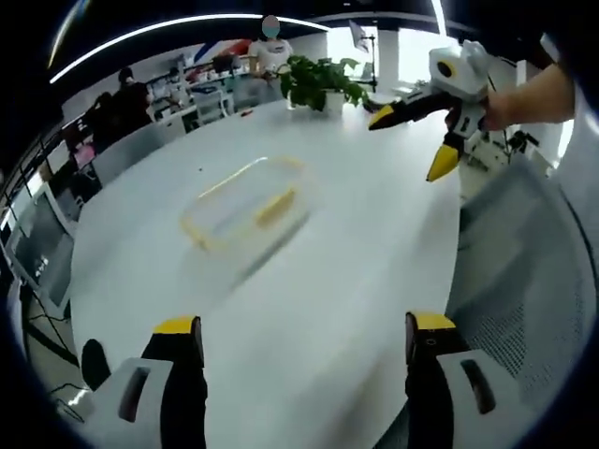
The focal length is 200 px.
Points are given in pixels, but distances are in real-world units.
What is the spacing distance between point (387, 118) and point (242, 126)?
69.9 cm

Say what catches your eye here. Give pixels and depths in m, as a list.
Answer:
- round white tabletop (356, 281): 0.225 m

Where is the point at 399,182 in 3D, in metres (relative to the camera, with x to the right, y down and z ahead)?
(0.193, -0.087, 0.368)

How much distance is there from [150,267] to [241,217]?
0.603ft

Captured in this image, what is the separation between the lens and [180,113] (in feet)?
6.814

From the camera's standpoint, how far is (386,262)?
240 mm

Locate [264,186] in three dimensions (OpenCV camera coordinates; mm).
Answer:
(-80, -77, 383)

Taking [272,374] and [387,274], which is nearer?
[272,374]

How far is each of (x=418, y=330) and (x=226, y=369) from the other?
0.603ft

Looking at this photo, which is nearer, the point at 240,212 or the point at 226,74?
the point at 240,212

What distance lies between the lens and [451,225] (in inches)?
10.78

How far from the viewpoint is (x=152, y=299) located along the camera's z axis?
208mm

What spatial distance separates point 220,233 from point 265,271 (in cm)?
11.1

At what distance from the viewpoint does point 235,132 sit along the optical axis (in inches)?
27.44

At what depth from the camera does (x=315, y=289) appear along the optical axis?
0.221m

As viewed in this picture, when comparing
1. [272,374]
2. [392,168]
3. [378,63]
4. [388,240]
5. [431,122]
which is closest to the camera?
[272,374]

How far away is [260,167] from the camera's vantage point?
0.444m

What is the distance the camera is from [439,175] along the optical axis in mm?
173
